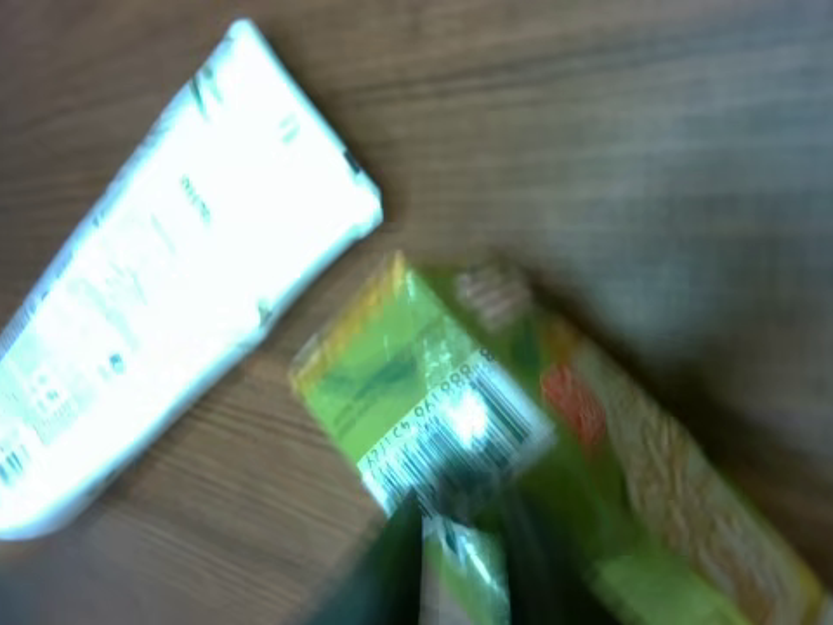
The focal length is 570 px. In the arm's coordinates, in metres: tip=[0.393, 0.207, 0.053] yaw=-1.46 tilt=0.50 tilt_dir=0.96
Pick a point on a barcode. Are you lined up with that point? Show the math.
Barcode: at (472, 433)
Going straight down, the gripper lands at: (465, 510)
Gap right in the image ≈ 0.000 m
Gap up in the image ≈ 0.013 m
Image right, in the arm's axes = (cos(yaw), sin(yaw)) = (cos(-1.46), sin(-1.46)) = (0.111, -0.994)
Image up, in the arm's axes = (-sin(yaw), cos(yaw)) = (0.994, 0.111)
Move = gap right * image right + gap up * image up = 0.000 * (0.111, -0.994) + 0.013 * (0.994, 0.111) = (0.013, 0.001) m
New position = tip + move = (0.393, 0.207) + (0.013, 0.001) = (0.406, 0.208) m
Length of the move = sqrt(0.013^2 + 0.001^2) = 0.013 m
Lined up (within 0.02 m)? 0.013 < 0.02, so yes
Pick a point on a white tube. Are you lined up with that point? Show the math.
White tube: at (242, 198)
Going straight down, the gripper lands at: (465, 510)
Gap right in the image ≈ -0.085 m
Gap up in the image ≈ 0.059 m
Image right, in the arm's axes = (cos(yaw), sin(yaw)) = (cos(-1.46), sin(-1.46)) = (0.111, -0.994)
Image up, in the arm's axes = (-sin(yaw), cos(yaw)) = (0.994, 0.111)
Move = gap right * image right + gap up * image up = -0.085 * (0.111, -0.994) + 0.059 * (0.994, 0.111) = (0.049, 0.091) m
New position = tip + move = (0.393, 0.207) + (0.049, 0.091) = (0.442, 0.298) m
Length of the move = sqrt(0.049^2 + 0.091^2) = 0.103 m
Lined up (within 0.02 m)? 0.103 >= 0.02, so no
